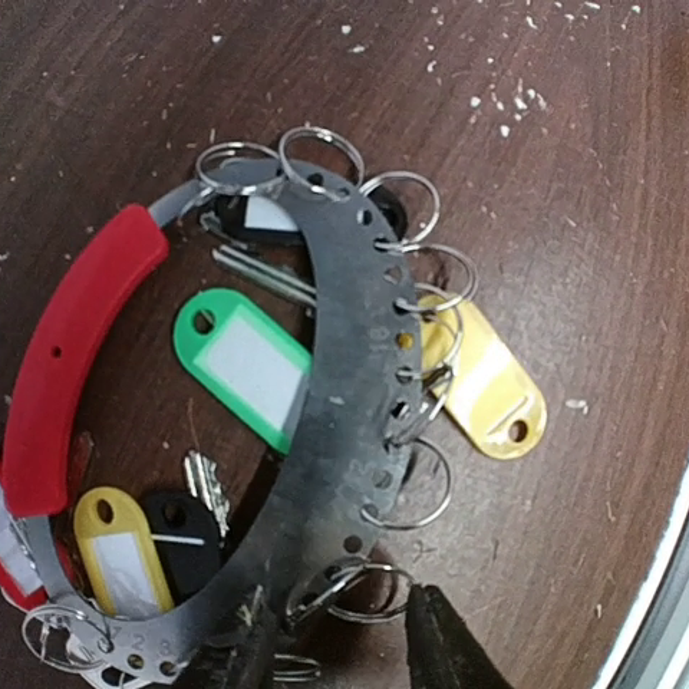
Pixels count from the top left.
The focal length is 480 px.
- Measured from the gripper fingertips, where does the dark-tagged key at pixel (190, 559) sit? Use m and the camera axes x right, y down, z forward, and give x, y, z.
= (-0.036, -0.005, 0.011)
